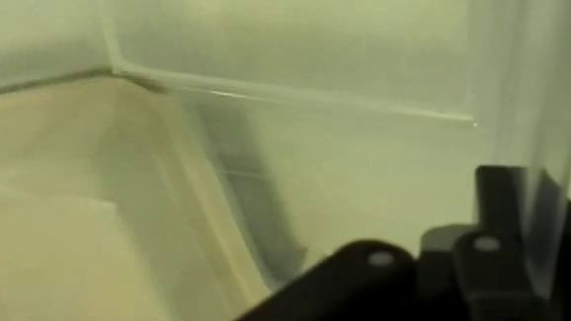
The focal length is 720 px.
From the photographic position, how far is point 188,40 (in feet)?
1.097

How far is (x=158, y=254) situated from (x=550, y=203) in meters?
0.207

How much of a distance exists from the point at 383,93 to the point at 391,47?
0.073 ft

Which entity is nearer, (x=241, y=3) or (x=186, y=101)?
(x=241, y=3)

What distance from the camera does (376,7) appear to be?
0.292m

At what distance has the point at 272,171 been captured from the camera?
358 millimetres

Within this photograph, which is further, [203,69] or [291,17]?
[203,69]

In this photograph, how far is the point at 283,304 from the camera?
0.112m

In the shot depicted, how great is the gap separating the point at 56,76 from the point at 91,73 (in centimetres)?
2.0

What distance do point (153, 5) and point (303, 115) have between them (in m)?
0.082

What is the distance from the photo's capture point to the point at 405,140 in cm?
32.0

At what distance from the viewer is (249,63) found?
0.329 metres

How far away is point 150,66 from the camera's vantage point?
0.349m

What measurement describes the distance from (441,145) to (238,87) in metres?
0.097

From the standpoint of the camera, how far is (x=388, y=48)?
0.983 ft

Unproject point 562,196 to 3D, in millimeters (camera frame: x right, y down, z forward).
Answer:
(54, 7, 136)

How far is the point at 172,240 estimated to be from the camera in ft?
1.049

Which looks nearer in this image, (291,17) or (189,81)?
(291,17)

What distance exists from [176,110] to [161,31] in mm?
37

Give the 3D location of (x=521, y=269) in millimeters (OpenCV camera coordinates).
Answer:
(39, 18, 117)

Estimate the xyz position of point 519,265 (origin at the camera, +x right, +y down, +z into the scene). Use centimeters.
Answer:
(3.9, 1.8, 11.9)
